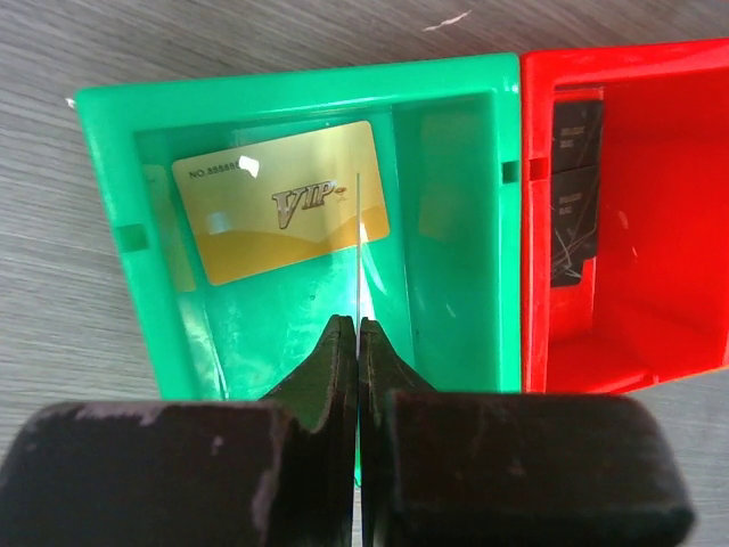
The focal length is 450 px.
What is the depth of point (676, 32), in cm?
24.4
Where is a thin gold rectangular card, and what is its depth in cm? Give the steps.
Pixel: (271, 204)
Edge pixels: (190, 224), (380, 183)
Size in pixels = √((380 - 190)² + (224 - 183)²) = 194 px
Real size ≈ 8.5 cm
Distance from the camera = focal length · real size / size in pixels = 450 · 8.5 / 194 = 19.7 cm
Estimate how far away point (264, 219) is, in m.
0.19
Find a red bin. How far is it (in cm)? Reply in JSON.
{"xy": [641, 321], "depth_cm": 24.1}
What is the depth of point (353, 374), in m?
0.10
